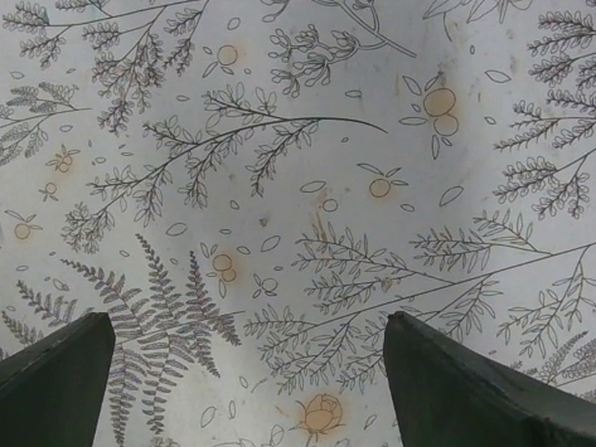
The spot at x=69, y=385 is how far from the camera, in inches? The spot at x=69, y=385 appears at a camera distance of 4.3 inches.
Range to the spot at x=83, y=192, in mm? From the viewpoint of this photo, the spot at x=83, y=192 is 261 millimeters away.
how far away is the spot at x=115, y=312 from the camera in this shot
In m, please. Relative to the camera, the spot at x=115, y=312 sits at a depth of 0.262 meters.
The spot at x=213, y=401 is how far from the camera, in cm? The estimated depth of the spot at x=213, y=401 from the camera is 25.7 centimeters.
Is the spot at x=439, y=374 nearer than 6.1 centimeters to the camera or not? no
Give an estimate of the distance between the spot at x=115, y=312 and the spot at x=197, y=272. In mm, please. The actual distance between the spot at x=115, y=312 and the spot at x=197, y=272 is close to 48 millimeters.
